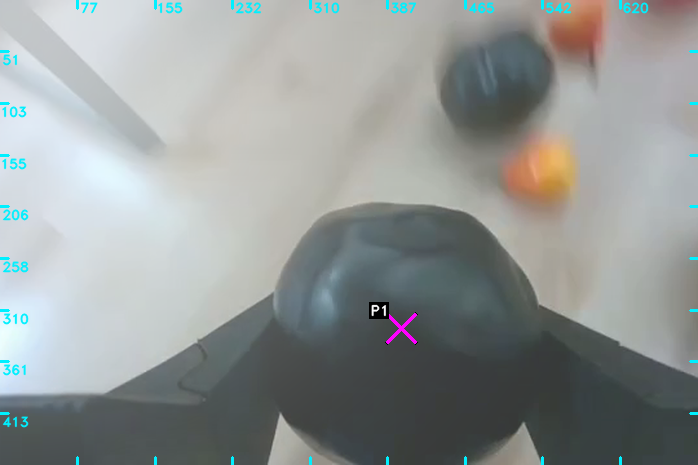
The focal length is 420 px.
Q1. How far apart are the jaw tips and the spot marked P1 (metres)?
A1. about 0.038 metres

